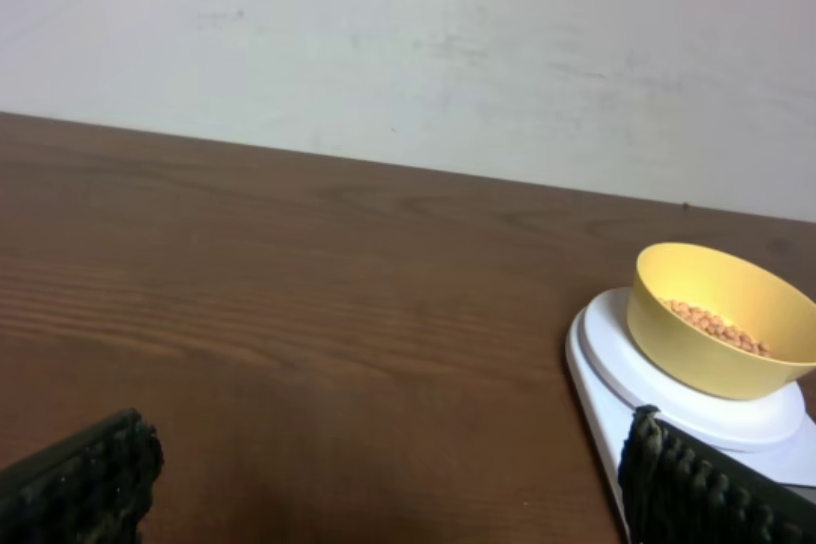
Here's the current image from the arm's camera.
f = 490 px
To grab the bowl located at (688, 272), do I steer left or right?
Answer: right
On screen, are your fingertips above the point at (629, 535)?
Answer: yes
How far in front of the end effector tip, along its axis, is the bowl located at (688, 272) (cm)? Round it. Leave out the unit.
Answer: 25
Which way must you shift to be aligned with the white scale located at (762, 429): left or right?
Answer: right
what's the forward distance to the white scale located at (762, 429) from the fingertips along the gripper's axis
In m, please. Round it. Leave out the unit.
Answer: 0.15
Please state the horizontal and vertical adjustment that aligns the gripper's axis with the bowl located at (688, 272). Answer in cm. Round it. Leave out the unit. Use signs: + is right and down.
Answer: (21, 8)
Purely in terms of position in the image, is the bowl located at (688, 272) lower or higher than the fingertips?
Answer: higher
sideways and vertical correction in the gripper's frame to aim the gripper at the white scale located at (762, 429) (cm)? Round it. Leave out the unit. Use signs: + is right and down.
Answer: (22, 14)
